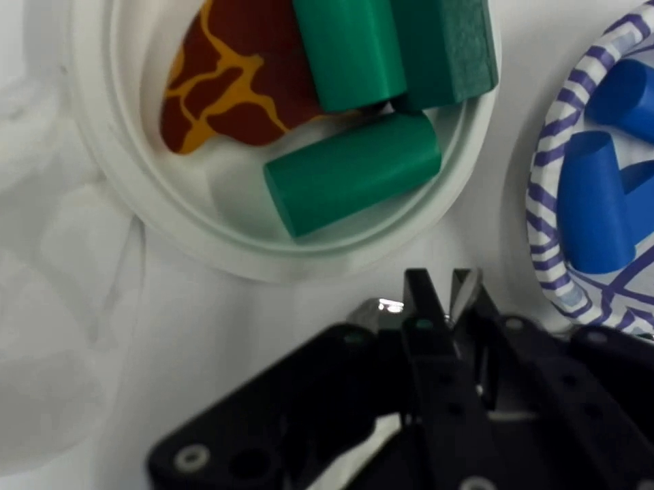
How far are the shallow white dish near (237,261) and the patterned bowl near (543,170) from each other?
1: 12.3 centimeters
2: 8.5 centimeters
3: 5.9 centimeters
1: 12.3 centimeters

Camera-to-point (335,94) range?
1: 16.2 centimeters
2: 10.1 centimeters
1: 16.2 centimeters

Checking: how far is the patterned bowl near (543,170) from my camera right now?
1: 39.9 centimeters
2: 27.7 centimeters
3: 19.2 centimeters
3: 19.2 centimeters

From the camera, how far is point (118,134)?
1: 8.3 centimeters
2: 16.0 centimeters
2: 16.0 centimeters

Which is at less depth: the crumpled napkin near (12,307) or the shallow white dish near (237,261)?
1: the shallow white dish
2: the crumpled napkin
2: the crumpled napkin

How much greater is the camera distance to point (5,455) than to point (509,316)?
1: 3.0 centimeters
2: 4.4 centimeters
1: 3.0 centimeters

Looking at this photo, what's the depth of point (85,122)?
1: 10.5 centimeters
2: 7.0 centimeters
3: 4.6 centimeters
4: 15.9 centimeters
4: 15.9 centimeters

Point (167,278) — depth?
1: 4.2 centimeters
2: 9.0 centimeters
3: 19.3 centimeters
3: 19.3 centimeters

